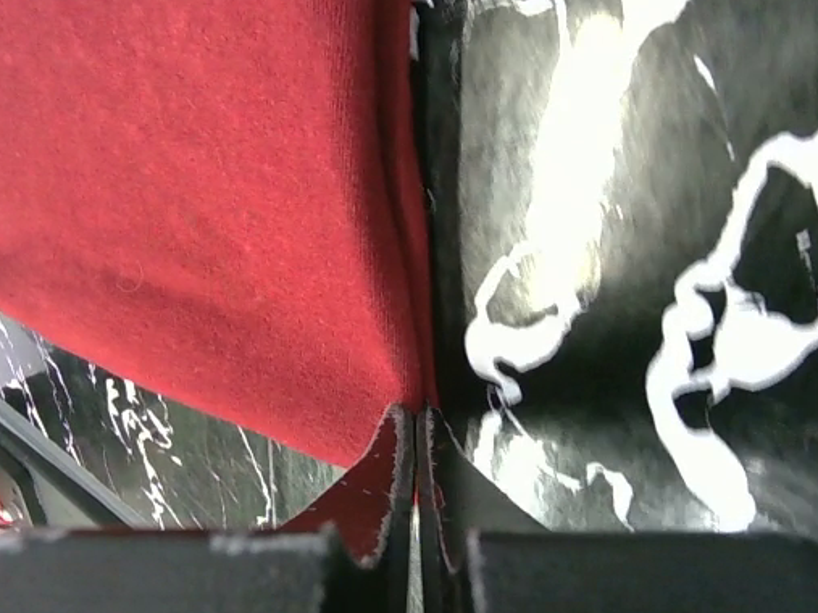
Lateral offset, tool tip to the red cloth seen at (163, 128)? 6.6 cm to the left.
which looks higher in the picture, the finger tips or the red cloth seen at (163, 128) The red cloth seen at (163, 128).
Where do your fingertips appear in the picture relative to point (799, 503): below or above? Above.
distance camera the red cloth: About 16.6 cm.
